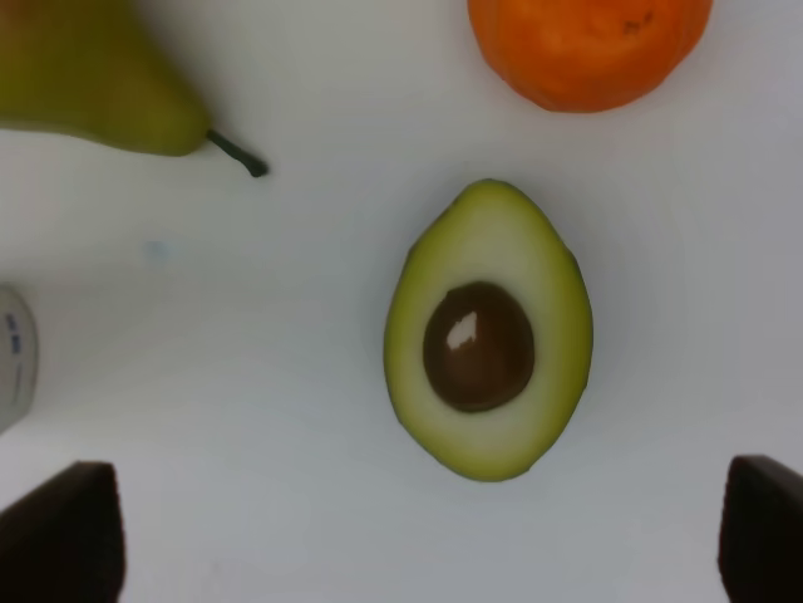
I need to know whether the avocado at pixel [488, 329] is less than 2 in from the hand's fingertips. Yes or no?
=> No
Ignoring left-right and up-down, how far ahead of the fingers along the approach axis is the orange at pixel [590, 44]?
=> Around 13.4 cm to go.
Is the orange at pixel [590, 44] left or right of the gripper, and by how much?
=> 5.0 cm to the right.
